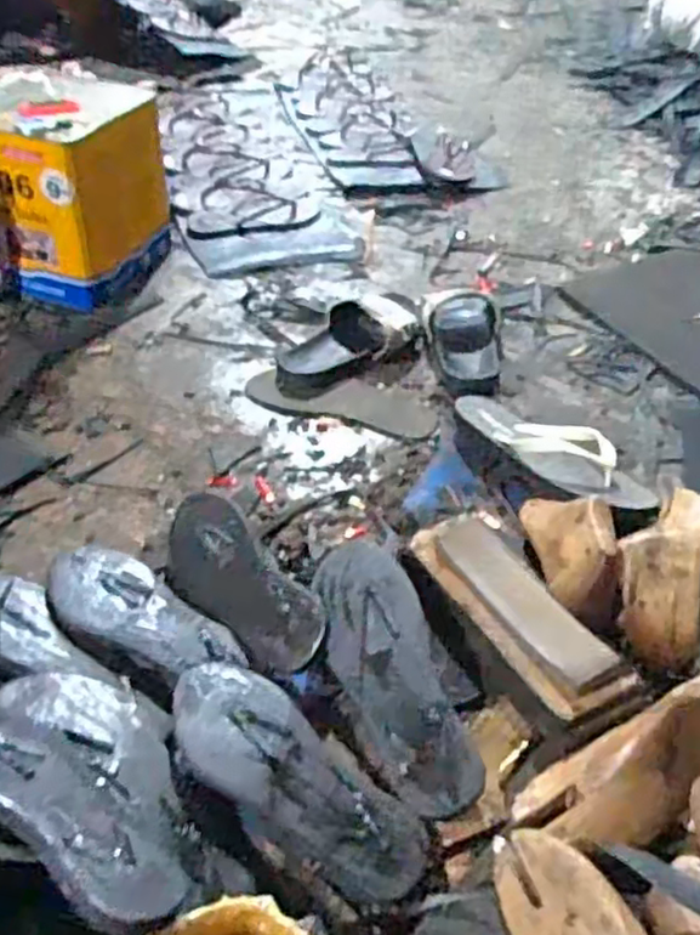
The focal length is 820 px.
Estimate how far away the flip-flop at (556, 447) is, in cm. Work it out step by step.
Edge pixels: (455, 435), (654, 493)
Real span ≈ 24.3 cm
Apparent span = √((654 − 455)² + (493 − 435)²) = 207 px
Distance = focal length × real span ÷ apparent span = 820 × 24.3 ÷ 207 = 96.3 cm
